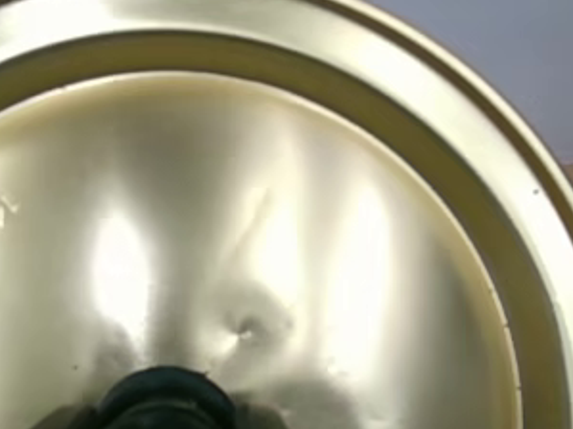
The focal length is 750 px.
From the lens, the gold lid @ 388,286 is about 14.3 centimeters away.
Point 401,347 is at a depth of 14.2 centimeters.
Along the camera's viewing axis, point 137,200 is 14.0 centimeters out.
The distance between the lens and point 319,422 is 13.8 centimeters.
Point 319,422 and the gold lid @ 388,286 are 2.9 centimeters apart.
